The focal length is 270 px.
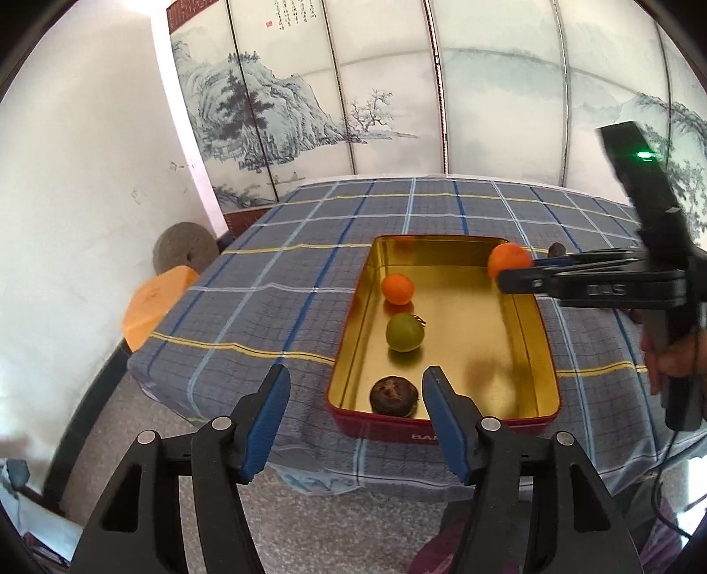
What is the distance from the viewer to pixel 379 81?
0.835 meters

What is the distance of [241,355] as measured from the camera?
0.945 ft

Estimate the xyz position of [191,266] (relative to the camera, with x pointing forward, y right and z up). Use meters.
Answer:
(1.448, -1.002, 0.193)

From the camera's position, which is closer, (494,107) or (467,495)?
(467,495)

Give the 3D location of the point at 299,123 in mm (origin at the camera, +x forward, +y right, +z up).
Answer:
(1128, -272, 869)

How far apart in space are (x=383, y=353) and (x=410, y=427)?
0.345 ft

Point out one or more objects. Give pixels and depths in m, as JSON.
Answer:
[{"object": "dark brown fruit", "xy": [394, 396], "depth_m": 0.200}, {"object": "orange stool", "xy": [155, 305], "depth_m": 0.703}, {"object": "green fruit", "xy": [404, 332], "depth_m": 0.244}, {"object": "checked tablecloth", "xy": [287, 274], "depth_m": 0.396}, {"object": "red tin tray", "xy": [546, 353], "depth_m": 0.179}, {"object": "painted screen", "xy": [398, 97], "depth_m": 0.847}]

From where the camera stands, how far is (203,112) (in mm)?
1135

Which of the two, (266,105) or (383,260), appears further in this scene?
(266,105)

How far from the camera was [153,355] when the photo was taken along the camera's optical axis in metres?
0.307

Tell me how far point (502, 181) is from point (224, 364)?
72.6 centimetres

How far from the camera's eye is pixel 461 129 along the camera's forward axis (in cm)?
80.0

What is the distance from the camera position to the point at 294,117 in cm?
110.6

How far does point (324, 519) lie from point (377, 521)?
0.150 m

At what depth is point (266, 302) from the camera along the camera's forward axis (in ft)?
1.162

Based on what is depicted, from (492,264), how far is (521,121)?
92.4 centimetres

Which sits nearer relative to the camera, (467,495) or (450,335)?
(467,495)

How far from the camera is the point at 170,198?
1.322m
